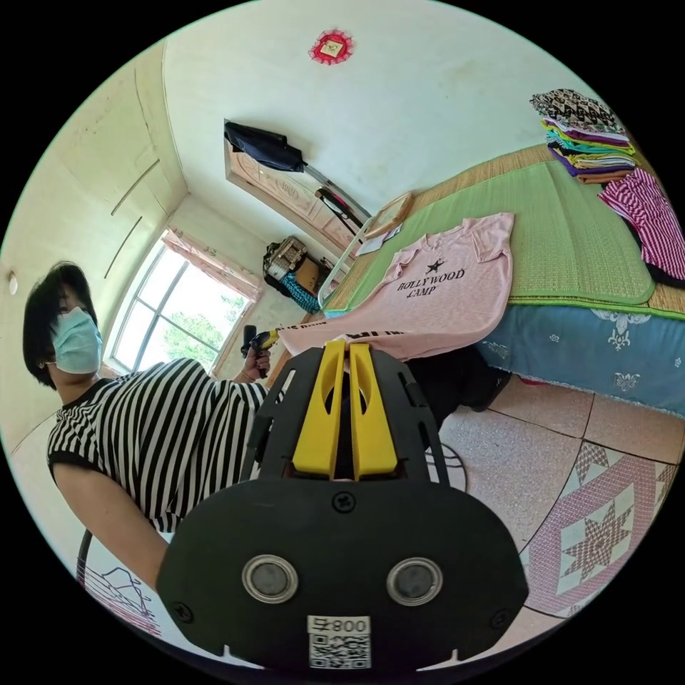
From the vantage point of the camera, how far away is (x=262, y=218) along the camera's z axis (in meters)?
2.760

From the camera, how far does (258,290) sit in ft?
11.484

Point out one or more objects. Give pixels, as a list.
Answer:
- bed (570,236)

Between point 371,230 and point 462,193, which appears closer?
point 462,193

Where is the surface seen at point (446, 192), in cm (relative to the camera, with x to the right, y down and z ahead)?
(67.0, -104.1, 99.1)

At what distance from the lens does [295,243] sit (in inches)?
115.68

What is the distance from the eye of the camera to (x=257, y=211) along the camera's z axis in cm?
261.6

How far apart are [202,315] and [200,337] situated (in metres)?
0.443

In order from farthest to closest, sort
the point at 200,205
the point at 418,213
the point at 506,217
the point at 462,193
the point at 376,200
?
the point at 200,205, the point at 376,200, the point at 418,213, the point at 462,193, the point at 506,217

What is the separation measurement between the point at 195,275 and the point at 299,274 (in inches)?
82.76

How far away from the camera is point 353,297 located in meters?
1.276

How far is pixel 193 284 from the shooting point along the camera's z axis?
3.061m

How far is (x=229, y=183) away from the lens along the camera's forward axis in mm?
2113

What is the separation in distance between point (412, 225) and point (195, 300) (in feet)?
12.803

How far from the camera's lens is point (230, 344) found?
3.580m

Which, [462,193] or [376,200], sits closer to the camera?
[462,193]

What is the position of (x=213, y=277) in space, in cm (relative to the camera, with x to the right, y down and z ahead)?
(-244.4, -131.6, 308.9)

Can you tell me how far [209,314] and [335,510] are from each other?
4.283 metres
